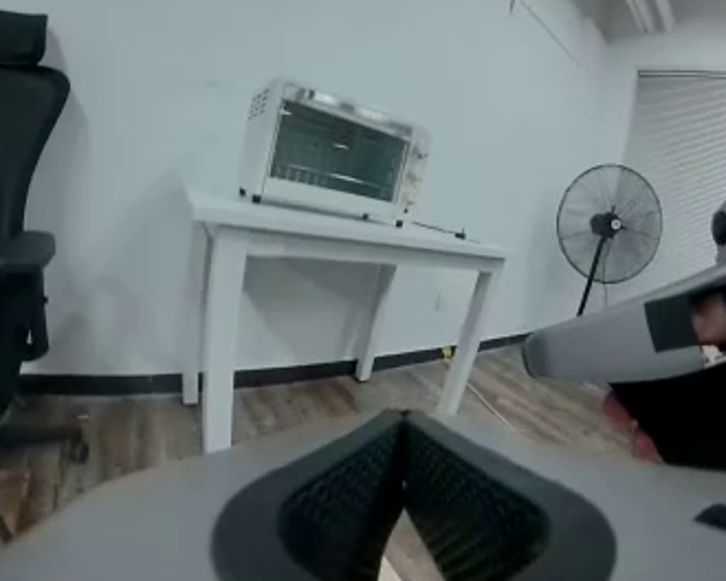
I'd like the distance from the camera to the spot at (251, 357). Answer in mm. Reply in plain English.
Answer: From the lens, the spot at (251, 357) is about 1267mm away.
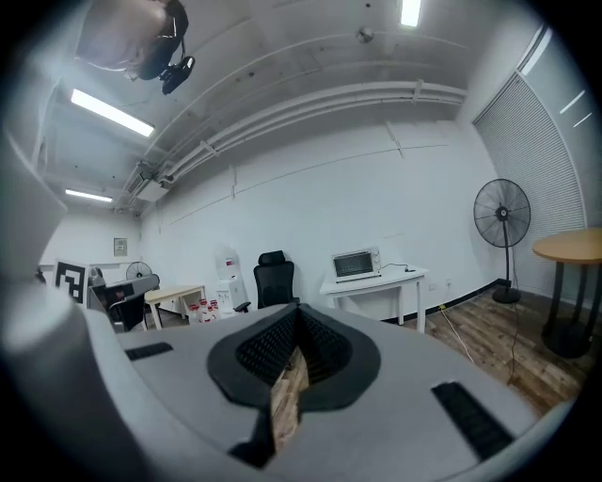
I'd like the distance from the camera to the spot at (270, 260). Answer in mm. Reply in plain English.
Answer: From the lens, the spot at (270, 260) is about 1759mm away.
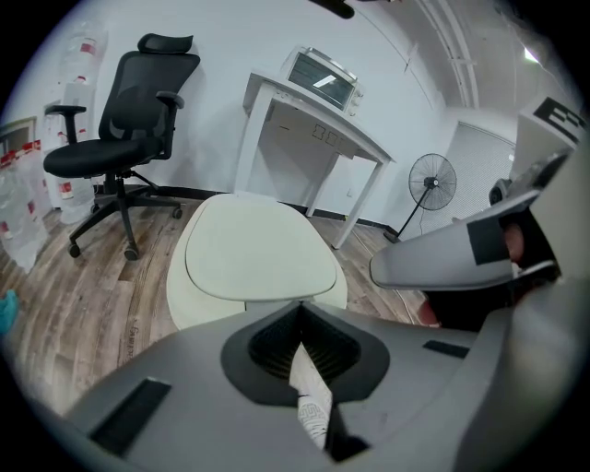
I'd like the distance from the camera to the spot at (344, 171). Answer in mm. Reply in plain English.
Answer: From the lens, the spot at (344, 171) is about 1315mm away.
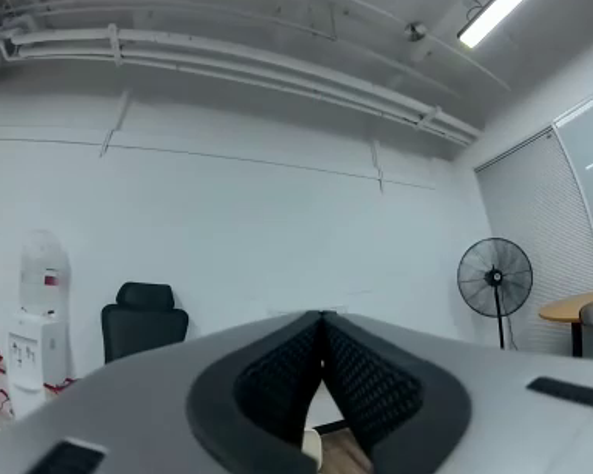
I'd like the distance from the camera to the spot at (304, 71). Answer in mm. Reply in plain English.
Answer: From the lens, the spot at (304, 71) is about 1543mm away.
